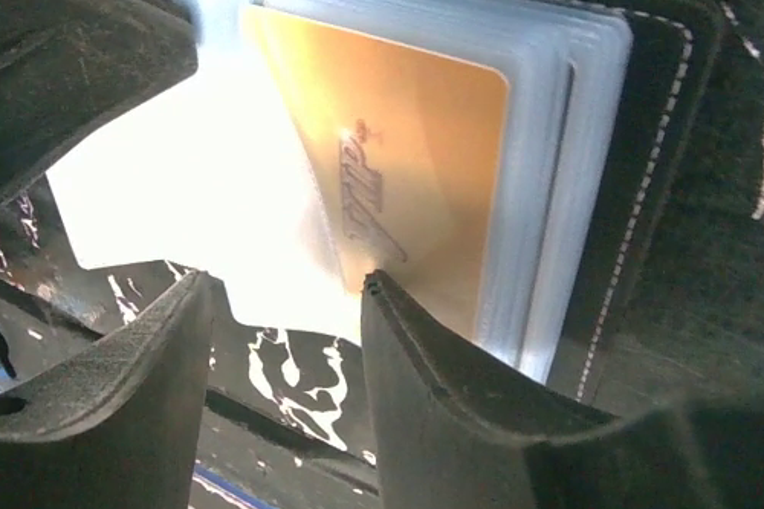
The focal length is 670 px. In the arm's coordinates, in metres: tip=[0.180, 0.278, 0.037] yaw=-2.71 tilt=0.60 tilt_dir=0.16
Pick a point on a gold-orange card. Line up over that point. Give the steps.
Gold-orange card: pixel (398, 109)
Where the gripper would land: (311, 250)
Gap right in the picture ≈ 0.018 m
Gap up in the picture ≈ 0.047 m
Picture right, in the arm's axes = (cos(yaw), sin(yaw)) = (cos(-2.71), sin(-2.71)) = (-0.908, -0.418)
Picture up, in the arm's axes = (-sin(yaw), cos(yaw)) = (0.418, -0.908)
Move = gap right × picture right + gap up × picture up = 0.018 × (-0.908, -0.418) + 0.047 × (0.418, -0.908) = (0.003, -0.050) m
New position = tip + move = (0.180, 0.278) + (0.003, -0.050) = (0.183, 0.228) m
Distance to move = √(0.003² + (-0.050)²) = 0.050 m
Lined up before the move (within 0.02 m)? 0.050 ≥ 0.02, so no
